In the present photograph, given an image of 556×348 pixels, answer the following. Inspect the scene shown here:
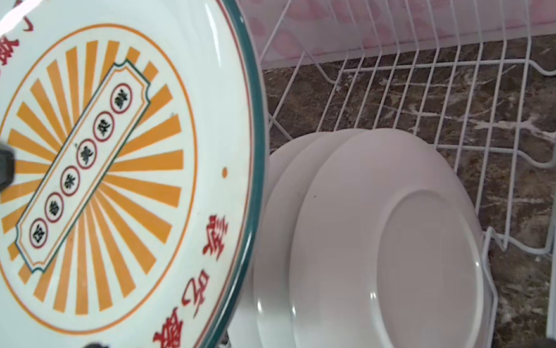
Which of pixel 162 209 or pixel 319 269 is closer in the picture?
pixel 162 209

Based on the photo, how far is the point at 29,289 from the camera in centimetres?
20.4

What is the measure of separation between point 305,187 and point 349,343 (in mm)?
89

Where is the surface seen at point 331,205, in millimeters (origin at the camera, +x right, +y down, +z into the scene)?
(34, 17, 260)

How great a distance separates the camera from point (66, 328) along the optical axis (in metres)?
0.189

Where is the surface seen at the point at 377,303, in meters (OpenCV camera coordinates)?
(0.059, 0.069, 0.252)

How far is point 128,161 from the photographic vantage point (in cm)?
18.3

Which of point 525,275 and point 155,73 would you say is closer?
point 155,73

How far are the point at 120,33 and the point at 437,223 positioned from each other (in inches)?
8.90

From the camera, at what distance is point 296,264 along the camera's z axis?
9.93 inches

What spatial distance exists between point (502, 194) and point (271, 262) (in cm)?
24.8

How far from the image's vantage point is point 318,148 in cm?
29.8

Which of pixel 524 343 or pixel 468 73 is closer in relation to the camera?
pixel 524 343

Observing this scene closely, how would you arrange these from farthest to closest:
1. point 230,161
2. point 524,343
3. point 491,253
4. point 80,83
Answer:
1. point 491,253
2. point 524,343
3. point 80,83
4. point 230,161

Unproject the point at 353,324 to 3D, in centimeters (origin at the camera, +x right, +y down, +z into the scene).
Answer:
(4.4, 7.8, 24.9)

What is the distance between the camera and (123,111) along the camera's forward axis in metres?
0.186

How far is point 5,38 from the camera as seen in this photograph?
216 millimetres

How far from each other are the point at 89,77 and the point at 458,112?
0.391 metres

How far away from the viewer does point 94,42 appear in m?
0.196

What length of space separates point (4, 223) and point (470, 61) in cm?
47.5

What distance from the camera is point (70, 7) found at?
200 mm

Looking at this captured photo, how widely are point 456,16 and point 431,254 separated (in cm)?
35.2

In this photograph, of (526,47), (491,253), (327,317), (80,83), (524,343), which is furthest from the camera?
(526,47)
